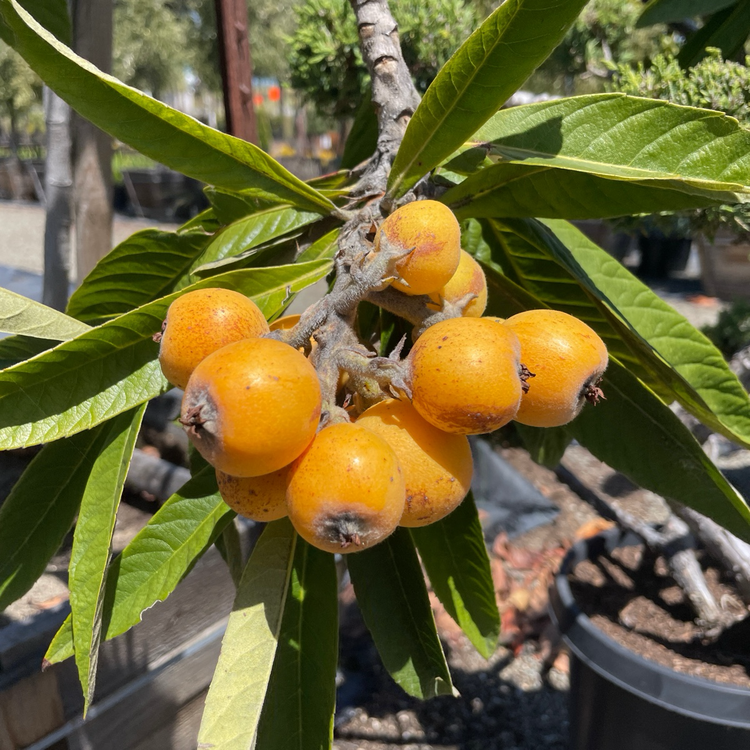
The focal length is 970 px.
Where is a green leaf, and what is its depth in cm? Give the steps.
Location: (97, 541)
Edge pixels: (84, 715), (120, 415)
Apparent span = sqrt((120 - 84)^2 + (715 - 415)^2) = 302 px
Physical span: about 10.3 cm
Distance from the camera = focal length * physical span / apparent span = 970 * 10.3 / 302 = 33.1 cm
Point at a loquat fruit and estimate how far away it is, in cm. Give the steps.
Location: (252, 405)
Edge pixels: (198, 450), (306, 360)
Apparent span = sqrt((306 - 198)^2 + (450 - 360)^2) = 141 px
Physical span: about 3.9 cm
Distance from the camera = focal length * physical span / apparent span = 970 * 3.9 / 141 = 26.8 cm
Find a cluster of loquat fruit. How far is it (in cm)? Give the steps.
Location: (387, 432)
Edge pixels: (188, 432), (604, 346)
Apparent span = sqrt((604 - 188)^2 + (432 - 346)^2) = 425 px
Physical span: about 12.4 cm
Distance from the camera = focal length * physical span / apparent span = 970 * 12.4 / 425 = 28.3 cm
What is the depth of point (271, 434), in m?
0.264
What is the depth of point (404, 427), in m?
0.293
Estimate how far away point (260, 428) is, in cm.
26.3
